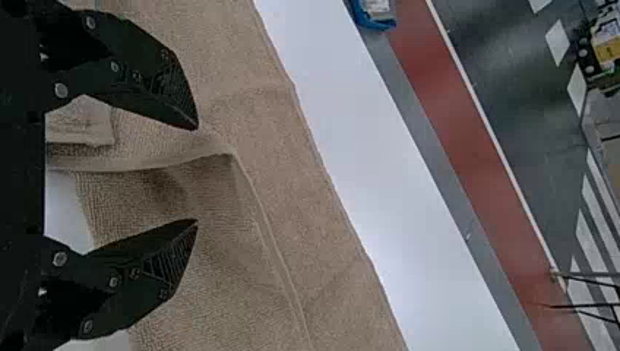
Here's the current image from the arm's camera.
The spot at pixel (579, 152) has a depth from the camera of 185.0 in.
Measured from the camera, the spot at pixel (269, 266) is 9.3 in away.
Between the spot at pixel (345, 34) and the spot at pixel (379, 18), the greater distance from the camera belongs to the spot at pixel (379, 18).
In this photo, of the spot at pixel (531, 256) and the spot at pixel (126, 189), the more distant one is the spot at pixel (531, 256).
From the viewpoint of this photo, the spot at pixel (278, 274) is 9.5 in away.
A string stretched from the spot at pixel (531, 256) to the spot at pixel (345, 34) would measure 118.5 in.
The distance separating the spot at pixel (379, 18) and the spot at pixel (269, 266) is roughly 76.5 in.
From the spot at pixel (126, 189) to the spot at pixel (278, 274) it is 4.8 in.
